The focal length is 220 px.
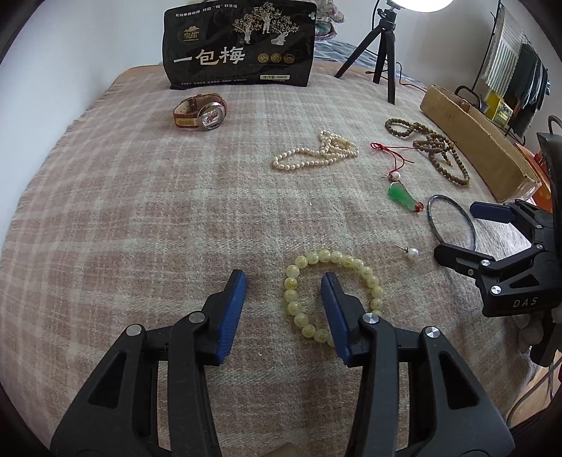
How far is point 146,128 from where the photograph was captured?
0.199 m

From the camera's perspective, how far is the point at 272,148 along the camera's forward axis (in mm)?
187

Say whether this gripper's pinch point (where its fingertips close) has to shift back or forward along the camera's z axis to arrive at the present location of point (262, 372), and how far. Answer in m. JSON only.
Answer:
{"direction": "back", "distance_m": 0.040}

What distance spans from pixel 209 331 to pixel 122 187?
151 millimetres

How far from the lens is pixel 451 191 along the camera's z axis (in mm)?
185

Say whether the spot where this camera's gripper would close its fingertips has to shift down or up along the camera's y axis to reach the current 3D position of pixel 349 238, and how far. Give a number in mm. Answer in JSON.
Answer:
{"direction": "up", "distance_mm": 23}

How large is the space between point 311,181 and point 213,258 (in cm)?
9.4

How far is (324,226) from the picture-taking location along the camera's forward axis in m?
0.144

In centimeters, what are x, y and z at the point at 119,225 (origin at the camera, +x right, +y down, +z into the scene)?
(-11.9, 0.3, 12.7)

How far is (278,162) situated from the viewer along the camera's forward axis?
0.175 metres

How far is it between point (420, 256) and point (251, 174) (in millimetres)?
144

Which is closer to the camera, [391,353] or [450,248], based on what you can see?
[391,353]

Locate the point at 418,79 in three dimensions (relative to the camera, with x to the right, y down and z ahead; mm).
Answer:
(1251, -1300, 1358)

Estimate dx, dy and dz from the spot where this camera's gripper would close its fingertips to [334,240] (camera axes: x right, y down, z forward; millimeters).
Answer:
(35, -23, 8)

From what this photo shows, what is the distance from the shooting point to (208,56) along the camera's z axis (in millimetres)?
245

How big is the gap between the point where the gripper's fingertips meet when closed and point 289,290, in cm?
1.6

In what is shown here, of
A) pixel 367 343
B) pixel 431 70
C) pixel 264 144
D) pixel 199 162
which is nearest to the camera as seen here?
pixel 367 343

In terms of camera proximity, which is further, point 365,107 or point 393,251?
point 365,107

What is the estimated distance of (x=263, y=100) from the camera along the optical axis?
9.74 inches

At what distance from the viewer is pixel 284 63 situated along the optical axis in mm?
269

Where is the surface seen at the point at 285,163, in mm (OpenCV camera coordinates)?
(3, -48, 176)

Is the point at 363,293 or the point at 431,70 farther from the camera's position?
the point at 431,70

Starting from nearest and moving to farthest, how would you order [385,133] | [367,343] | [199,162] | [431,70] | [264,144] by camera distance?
[367,343], [199,162], [264,144], [385,133], [431,70]

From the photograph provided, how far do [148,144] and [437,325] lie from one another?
0.293 metres

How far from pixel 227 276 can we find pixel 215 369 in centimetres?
5.4

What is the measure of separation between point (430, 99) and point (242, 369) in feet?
1.539

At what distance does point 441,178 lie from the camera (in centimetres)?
19.5
